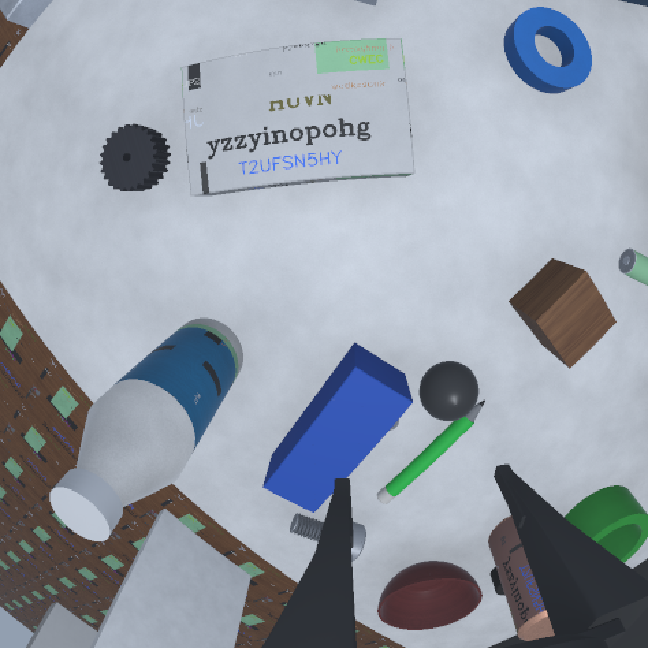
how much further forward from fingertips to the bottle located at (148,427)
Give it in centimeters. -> roughly 1.4 centimeters
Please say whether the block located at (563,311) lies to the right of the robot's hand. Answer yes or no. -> yes
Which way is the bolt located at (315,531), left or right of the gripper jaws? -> left
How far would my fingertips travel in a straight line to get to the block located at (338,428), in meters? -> roughly 0.108 meters
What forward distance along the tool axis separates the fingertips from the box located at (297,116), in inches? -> roughly 4.3 inches
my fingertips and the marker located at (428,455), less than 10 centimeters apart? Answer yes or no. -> no
